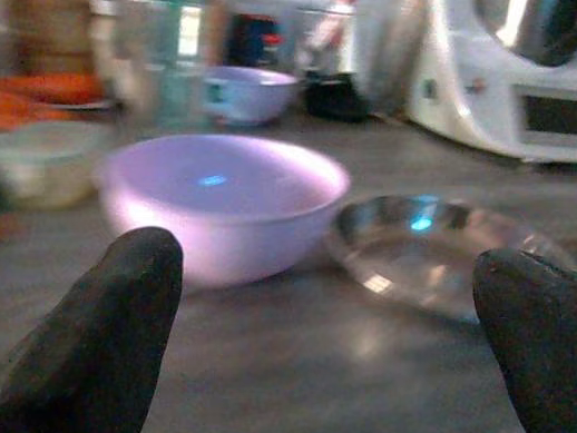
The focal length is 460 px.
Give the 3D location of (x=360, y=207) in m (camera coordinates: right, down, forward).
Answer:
(0.049, -0.006, 0.308)

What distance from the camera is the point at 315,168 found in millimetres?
305

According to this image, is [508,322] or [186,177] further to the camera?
[186,177]

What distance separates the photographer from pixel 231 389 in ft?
0.622

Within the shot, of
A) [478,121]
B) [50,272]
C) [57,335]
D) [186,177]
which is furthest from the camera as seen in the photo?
[478,121]

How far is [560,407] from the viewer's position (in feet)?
0.222

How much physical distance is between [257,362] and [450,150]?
485 millimetres

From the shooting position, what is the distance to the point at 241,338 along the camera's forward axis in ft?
0.716

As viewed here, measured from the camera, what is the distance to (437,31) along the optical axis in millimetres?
586

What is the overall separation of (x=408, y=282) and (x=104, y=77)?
52.1cm

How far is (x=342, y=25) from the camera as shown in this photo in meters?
0.690

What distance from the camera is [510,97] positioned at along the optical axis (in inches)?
22.36

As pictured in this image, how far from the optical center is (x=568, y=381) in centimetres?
6.7

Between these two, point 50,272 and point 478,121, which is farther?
point 478,121

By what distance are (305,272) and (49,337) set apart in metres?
0.218

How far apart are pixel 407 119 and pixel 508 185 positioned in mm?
258

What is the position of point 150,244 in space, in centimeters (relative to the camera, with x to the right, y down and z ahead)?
(-2.7, 0.5, 8.8)

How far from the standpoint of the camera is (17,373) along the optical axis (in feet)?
0.188

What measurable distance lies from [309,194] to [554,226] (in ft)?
0.801

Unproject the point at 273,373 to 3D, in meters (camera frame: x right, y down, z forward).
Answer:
(-0.007, 0.070, 0.200)

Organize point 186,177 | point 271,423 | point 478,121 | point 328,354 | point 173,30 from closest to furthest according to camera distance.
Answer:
point 271,423, point 328,354, point 186,177, point 173,30, point 478,121
